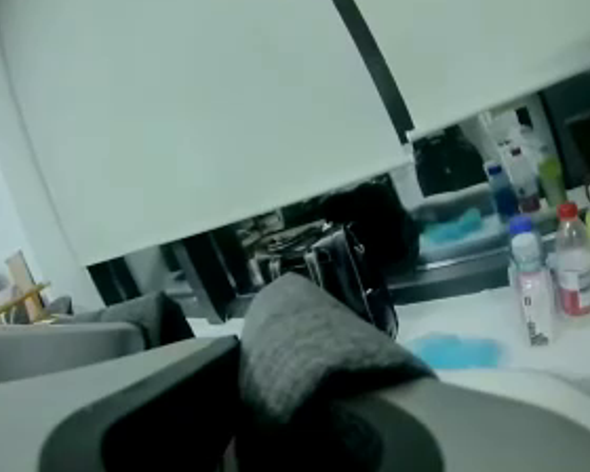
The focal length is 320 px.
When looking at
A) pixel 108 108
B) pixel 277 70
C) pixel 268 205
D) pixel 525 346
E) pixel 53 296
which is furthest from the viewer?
pixel 53 296

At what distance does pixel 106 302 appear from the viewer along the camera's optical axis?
165.0 centimetres

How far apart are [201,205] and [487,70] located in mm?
744

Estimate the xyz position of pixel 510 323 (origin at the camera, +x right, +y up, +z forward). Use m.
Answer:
(0.415, -0.176, 0.570)

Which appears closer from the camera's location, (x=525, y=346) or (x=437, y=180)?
(x=525, y=346)

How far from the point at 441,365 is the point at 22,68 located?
204.6 centimetres

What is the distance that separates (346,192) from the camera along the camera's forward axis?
1034 mm

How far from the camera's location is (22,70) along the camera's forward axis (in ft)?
3.736

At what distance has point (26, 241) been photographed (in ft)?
4.399

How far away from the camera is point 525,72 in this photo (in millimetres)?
430

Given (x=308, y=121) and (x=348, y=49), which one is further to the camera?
(x=308, y=121)

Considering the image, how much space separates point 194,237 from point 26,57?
1.284 metres

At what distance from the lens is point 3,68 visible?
121.7 cm

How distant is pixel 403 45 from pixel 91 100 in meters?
1.037

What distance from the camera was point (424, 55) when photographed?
1.604ft

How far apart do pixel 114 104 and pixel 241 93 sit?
0.527 meters

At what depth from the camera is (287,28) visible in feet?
1.841

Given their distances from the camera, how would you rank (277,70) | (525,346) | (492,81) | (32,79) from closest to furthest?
(492,81) < (525,346) < (277,70) < (32,79)

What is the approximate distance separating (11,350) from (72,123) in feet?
4.372

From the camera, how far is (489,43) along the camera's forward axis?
1.425ft

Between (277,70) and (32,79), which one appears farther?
(32,79)

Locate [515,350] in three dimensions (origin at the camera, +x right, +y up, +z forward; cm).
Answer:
(38.2, -20.6, 50.7)

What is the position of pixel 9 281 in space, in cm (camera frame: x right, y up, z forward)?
(-230.0, -46.2, 202.4)
